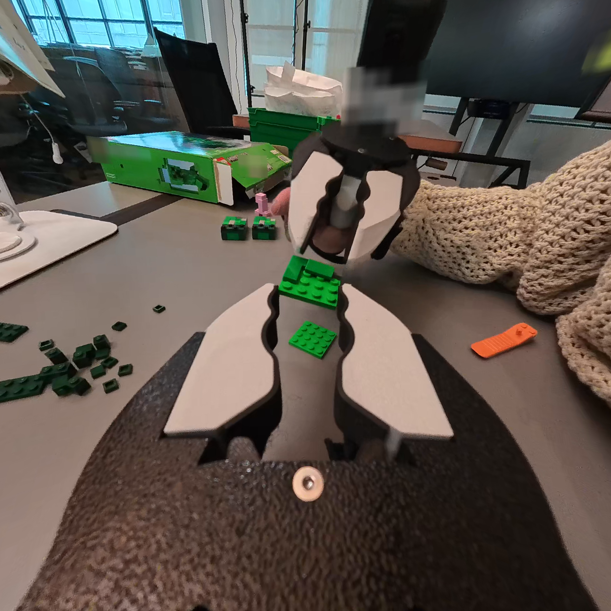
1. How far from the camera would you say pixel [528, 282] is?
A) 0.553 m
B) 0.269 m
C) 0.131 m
B
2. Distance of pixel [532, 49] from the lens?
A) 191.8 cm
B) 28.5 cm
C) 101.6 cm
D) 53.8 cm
A
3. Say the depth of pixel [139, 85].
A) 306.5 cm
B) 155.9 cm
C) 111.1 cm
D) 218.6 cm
A
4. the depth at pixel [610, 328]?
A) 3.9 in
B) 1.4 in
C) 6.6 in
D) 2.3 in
C
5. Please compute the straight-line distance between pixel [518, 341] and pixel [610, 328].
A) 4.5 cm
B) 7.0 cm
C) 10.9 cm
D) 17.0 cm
B
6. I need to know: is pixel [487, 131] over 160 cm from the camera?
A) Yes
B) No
A
